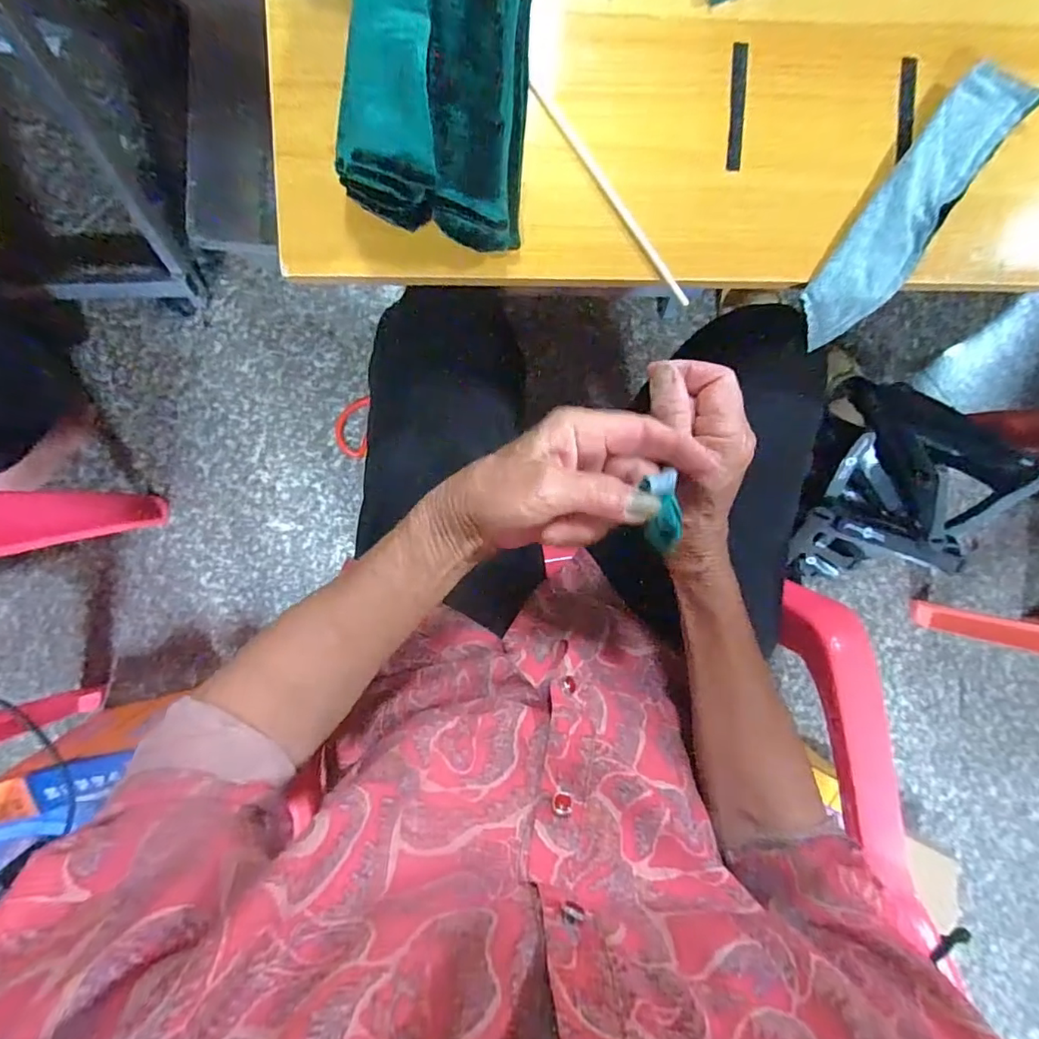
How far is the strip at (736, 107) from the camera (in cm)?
33.7
